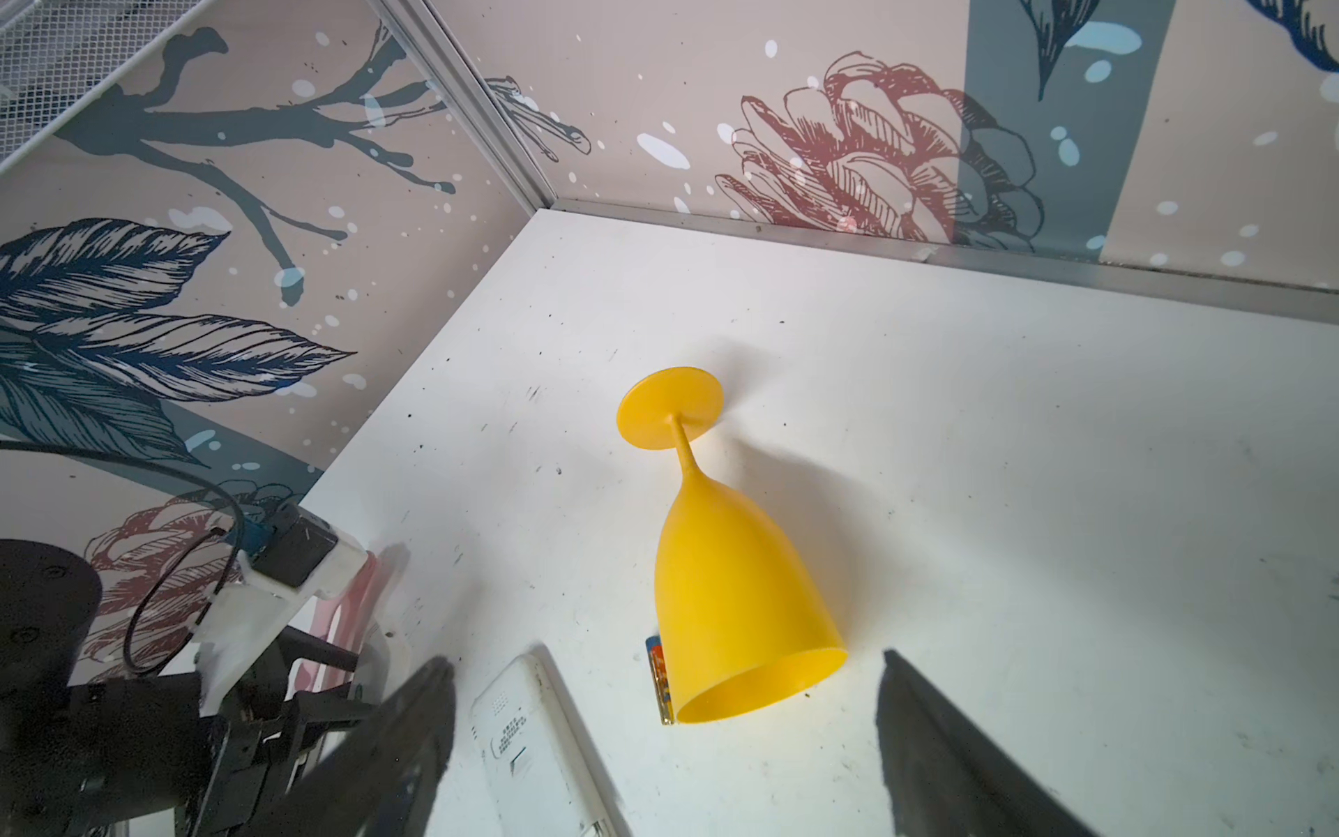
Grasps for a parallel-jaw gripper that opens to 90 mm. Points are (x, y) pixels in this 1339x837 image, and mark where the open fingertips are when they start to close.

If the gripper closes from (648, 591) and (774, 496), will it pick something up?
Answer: Yes

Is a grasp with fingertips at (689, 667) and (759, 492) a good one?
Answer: No

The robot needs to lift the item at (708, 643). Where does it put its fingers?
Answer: [[653, 570], [787, 508]]

